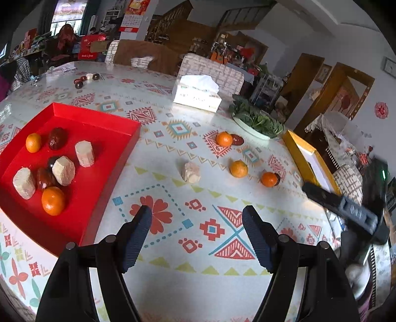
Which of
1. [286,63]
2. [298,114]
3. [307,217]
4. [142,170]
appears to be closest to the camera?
[142,170]

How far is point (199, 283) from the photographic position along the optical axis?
5.55 inches

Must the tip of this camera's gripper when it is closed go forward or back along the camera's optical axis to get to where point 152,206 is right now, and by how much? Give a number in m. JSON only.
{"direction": "forward", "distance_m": 0.061}

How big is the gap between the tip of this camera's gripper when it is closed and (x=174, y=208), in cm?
8.0

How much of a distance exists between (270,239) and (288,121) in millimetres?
3512

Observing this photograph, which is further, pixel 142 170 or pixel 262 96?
pixel 262 96

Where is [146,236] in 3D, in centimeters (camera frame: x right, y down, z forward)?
(-6.0, 8.3, 16.1)

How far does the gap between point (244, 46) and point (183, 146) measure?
4858 millimetres

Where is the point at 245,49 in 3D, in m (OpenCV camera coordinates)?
(0.971, -2.359, 2.284)

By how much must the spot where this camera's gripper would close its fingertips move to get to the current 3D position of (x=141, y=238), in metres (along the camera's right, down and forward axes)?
(-0.036, 0.011, -0.046)

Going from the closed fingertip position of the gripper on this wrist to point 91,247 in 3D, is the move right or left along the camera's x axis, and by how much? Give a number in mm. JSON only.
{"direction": "left", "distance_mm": 59}

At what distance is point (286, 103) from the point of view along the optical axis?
9.912ft

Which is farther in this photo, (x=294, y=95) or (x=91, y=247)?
(x=294, y=95)

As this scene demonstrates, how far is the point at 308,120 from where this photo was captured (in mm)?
2178

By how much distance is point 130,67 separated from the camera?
565mm

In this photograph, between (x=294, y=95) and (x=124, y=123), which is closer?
(x=124, y=123)

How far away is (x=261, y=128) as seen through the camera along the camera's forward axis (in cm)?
45.1

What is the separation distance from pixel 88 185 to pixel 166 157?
0.138 metres

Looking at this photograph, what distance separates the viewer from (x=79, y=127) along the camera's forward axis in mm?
223

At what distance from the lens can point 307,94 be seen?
2240 mm

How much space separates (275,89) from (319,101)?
1.581 meters

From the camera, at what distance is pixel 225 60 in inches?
88.67

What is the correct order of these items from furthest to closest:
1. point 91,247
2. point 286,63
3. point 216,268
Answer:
point 286,63, point 216,268, point 91,247

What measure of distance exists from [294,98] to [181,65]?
125.69 inches

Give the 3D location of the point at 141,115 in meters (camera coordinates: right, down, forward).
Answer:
(-0.127, -0.118, 0.320)

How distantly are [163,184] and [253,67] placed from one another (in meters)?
3.025

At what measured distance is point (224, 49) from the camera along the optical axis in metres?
2.203
